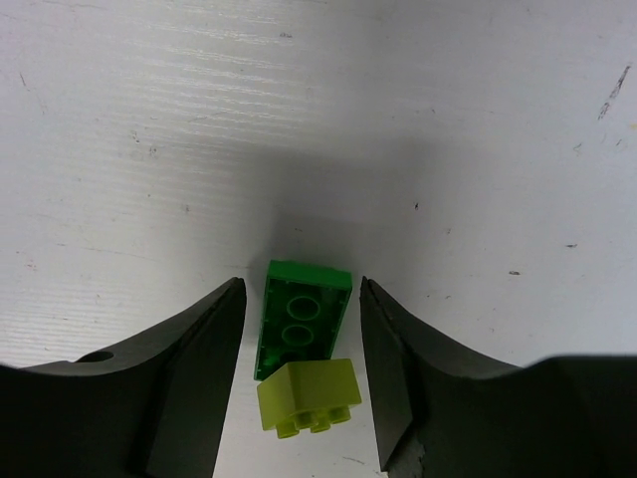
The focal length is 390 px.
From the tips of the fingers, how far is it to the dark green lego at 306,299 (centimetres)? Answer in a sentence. The Euclidean distance from the gripper fingertips to the dark green lego at 306,299 is 0.6 centimetres.
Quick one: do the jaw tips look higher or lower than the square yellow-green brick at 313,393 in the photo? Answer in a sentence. The jaw tips are higher in the photo.
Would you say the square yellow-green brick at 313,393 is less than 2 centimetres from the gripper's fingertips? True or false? false
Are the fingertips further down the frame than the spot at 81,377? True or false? False.
